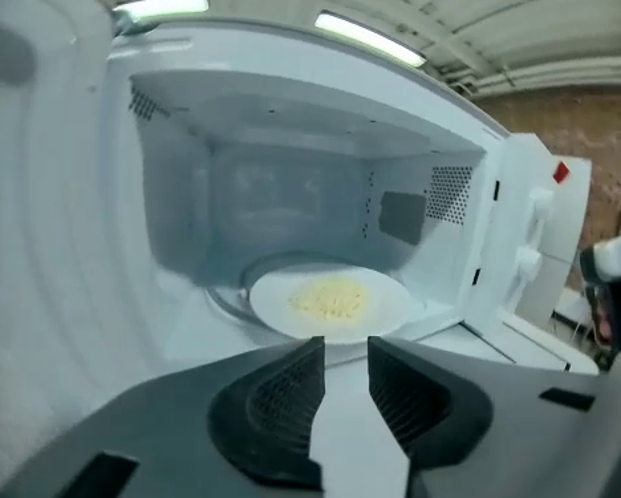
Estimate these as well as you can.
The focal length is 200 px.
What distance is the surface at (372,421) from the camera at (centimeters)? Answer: About 12.4 cm.
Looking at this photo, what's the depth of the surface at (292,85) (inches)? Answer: About 3.8 in.
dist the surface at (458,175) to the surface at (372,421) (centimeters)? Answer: Close to 25.2 cm.
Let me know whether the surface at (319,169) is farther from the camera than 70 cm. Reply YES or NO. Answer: NO
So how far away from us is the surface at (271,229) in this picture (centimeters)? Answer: Roughly 36.4 cm.
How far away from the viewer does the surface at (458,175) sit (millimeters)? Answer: 175 mm, roughly.
